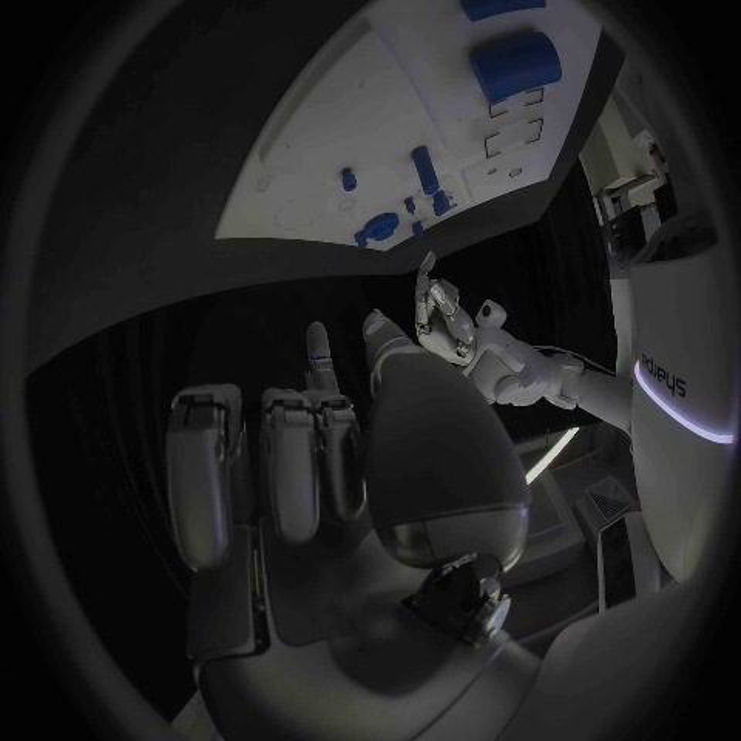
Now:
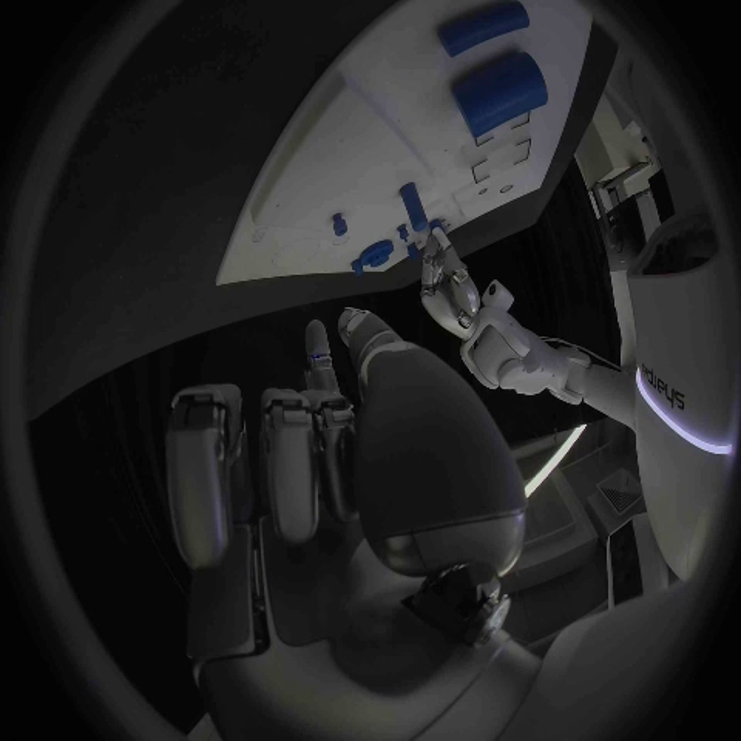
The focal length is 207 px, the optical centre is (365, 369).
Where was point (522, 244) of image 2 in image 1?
[524, 243]
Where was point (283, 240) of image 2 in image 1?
[288, 193]
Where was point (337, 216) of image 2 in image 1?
[346, 171]
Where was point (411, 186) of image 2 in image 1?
[423, 149]
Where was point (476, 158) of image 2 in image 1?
[489, 130]
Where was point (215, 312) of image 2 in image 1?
[211, 273]
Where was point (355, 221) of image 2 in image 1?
[364, 179]
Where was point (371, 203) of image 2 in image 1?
[382, 162]
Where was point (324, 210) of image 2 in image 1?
[335, 162]
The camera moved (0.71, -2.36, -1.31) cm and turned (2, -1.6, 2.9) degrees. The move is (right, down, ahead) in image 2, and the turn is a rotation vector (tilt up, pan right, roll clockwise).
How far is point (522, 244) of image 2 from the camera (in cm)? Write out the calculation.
Match in image 1: (524, 243)
Lens distortion: too large to triangulate
Estimated depth ≈ 102.4 cm
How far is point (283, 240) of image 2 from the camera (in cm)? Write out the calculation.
Match in image 1: (288, 193)
Lens distortion: too large to triangulate
Estimated depth ≈ 19.9 cm
